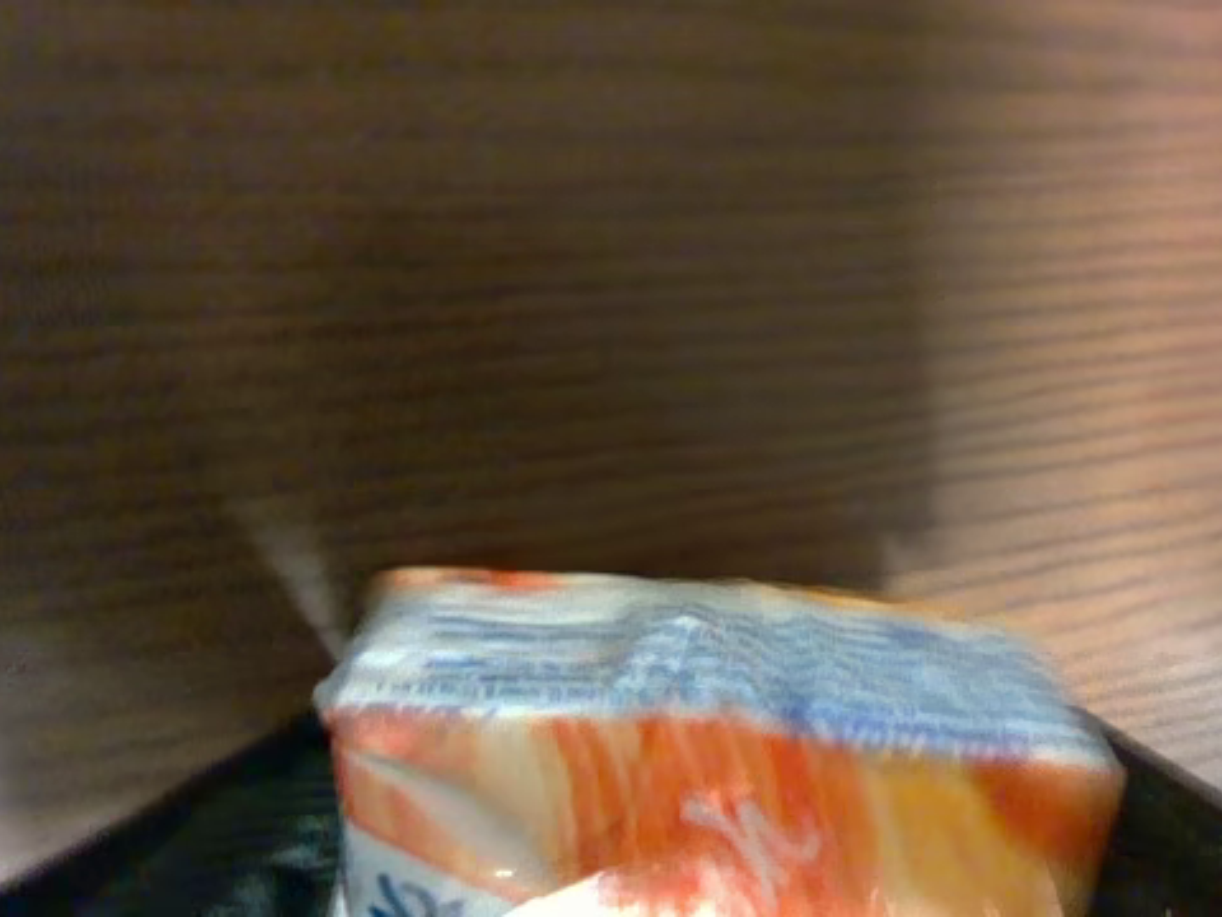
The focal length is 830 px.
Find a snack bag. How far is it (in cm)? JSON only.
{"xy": [632, 747], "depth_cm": 6.8}
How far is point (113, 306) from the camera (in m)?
0.076
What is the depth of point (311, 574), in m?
0.089
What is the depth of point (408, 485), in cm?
9.0
